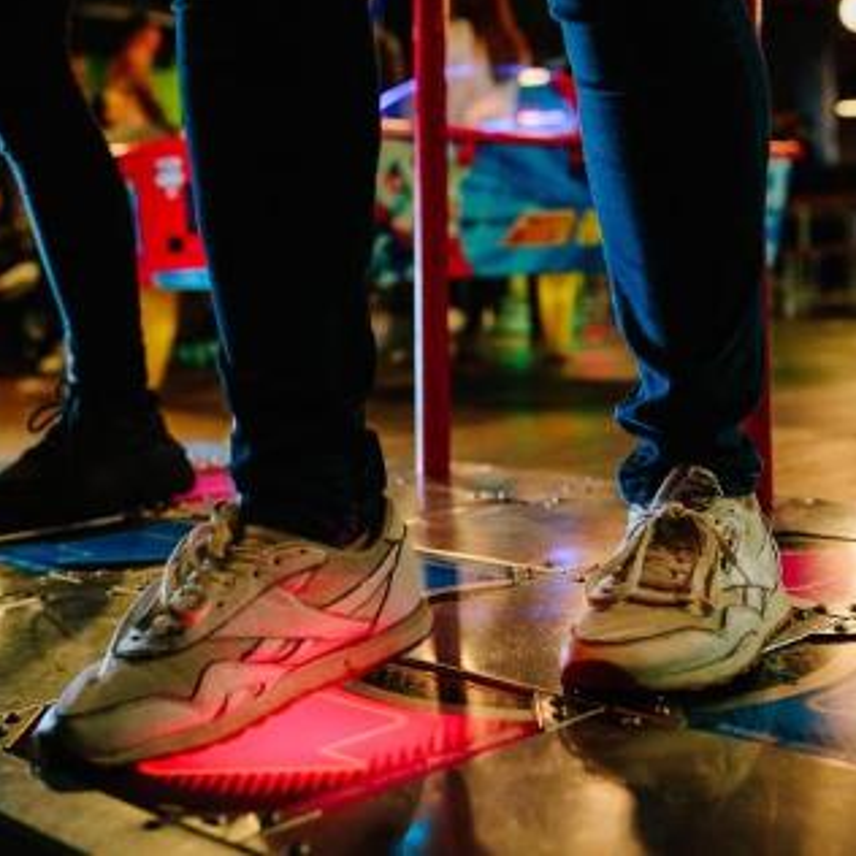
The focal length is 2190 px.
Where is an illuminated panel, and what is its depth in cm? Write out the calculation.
Pixel: (337, 749)
Opposite edges: (139, 773), (532, 716)
Size in pixels = √((532 − 139)² + (773 − 716)²) = 397 px
Physical size ≈ 23.3 cm
Distance = focal length × physical size / size in pixels = 2190 × 23.3 / 397 = 128.5 cm
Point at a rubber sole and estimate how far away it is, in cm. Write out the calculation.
Pixel: (253, 708)
Opposite edges: (47, 759), (432, 629)
Size in pixels = √((432 − 47)² + (759 − 629)²) = 406 px
Physical size ≈ 25.1 cm
Distance = focal length × physical size / size in pixels = 2190 × 25.1 / 406 = 135.4 cm
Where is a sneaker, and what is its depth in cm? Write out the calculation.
Pixel: (239, 637)
Opposite edges: (39, 735), (415, 556)
Size in pixels = √((415 − 39)² + (735 − 556)²) = 416 px
Physical size ≈ 25.1 cm
Distance = focal length × physical size / size in pixels = 2190 × 25.1 / 416 = 132.1 cm
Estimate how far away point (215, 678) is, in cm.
129.2
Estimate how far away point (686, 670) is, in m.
1.356
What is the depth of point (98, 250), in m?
2.099
